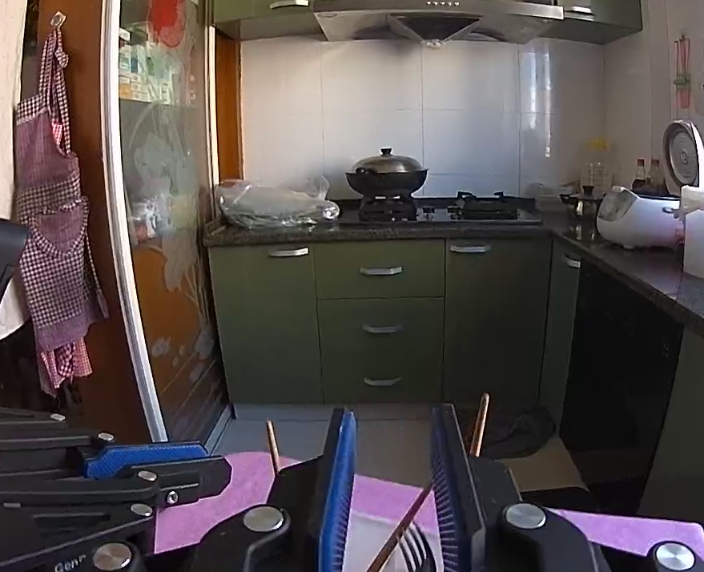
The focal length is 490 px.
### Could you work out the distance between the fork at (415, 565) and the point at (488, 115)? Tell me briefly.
Just about 7.1 ft.

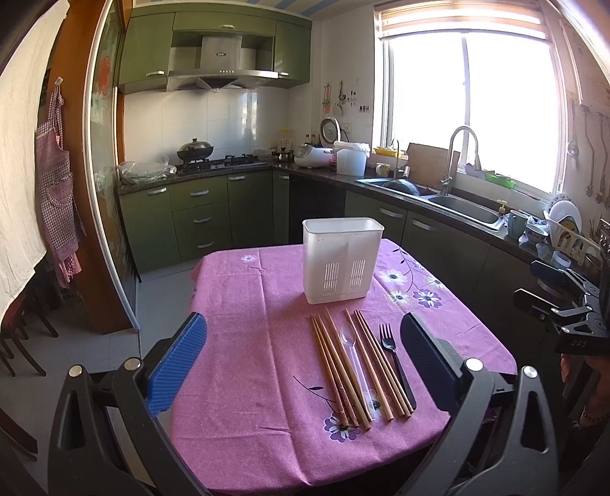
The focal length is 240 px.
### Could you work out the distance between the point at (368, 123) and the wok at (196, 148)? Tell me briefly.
Just about 4.5 ft.

